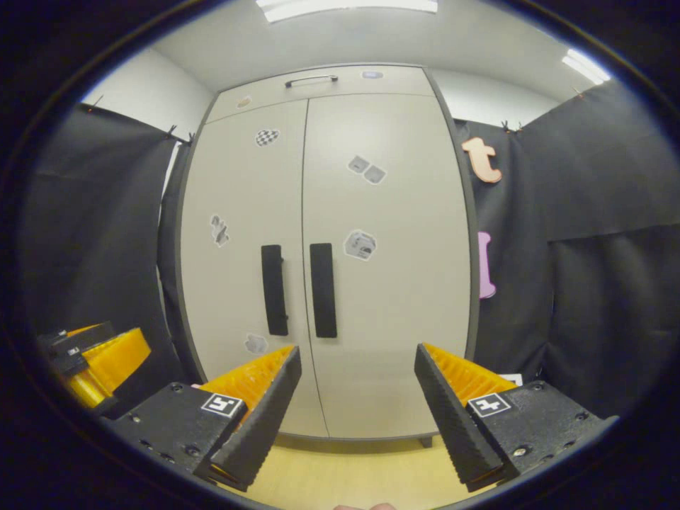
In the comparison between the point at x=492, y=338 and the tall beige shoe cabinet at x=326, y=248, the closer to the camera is the tall beige shoe cabinet at x=326, y=248.
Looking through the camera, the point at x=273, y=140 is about 0.343m away.
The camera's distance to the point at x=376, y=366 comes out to 0.322m.
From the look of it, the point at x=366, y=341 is 0.323m from the camera.
